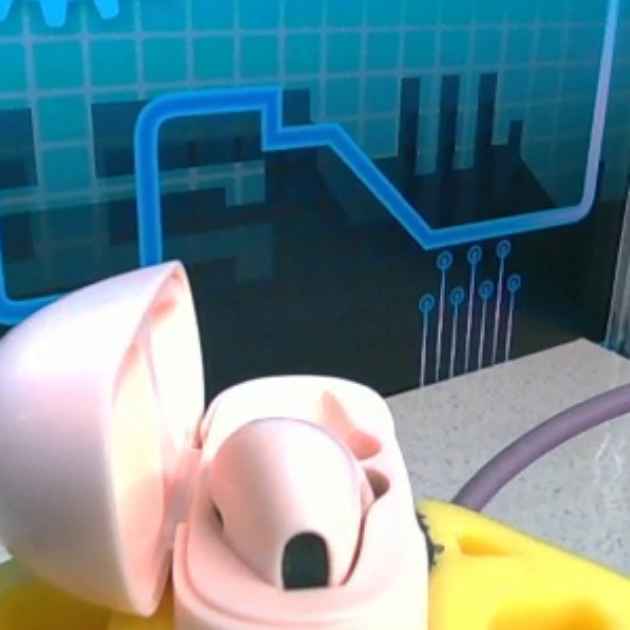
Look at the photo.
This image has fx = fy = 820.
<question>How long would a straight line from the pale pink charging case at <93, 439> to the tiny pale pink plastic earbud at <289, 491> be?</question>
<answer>around 1.5 centimetres</answer>
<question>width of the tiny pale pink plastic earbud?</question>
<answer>around 1.2 centimetres</answer>
